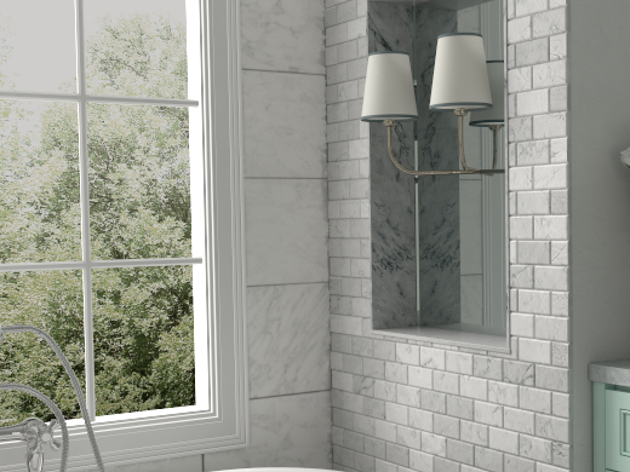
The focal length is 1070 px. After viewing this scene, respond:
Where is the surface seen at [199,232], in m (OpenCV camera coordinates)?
(-0.39, -0.01, 3.61)

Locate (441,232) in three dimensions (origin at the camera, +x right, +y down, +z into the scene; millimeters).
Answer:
(419, -10, 3532)

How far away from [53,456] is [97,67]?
19.0 feet

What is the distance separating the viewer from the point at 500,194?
327cm

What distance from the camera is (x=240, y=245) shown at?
11.9 ft

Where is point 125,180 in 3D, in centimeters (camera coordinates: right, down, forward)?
(-153, -44, 879)

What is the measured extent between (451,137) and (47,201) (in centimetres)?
559

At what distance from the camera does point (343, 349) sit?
3734mm

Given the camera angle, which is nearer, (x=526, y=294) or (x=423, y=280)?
(x=526, y=294)

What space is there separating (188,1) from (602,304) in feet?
5.68

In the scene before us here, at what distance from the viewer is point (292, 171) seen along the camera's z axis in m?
3.73

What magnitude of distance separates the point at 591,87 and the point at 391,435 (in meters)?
1.33

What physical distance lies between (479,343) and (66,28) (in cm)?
624

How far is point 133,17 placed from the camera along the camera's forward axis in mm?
8824

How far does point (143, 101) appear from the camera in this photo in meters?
3.49

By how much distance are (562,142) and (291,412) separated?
4.85 ft

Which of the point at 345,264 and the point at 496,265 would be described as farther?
the point at 345,264

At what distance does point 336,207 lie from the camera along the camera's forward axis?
3756mm

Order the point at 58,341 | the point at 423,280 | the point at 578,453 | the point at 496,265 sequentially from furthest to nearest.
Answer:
1. the point at 58,341
2. the point at 423,280
3. the point at 496,265
4. the point at 578,453

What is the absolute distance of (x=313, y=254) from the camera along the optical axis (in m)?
3.77

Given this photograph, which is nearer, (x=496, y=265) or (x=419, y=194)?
(x=496, y=265)

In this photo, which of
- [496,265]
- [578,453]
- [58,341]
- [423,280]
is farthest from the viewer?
[58,341]

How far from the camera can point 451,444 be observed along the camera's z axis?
3208 millimetres
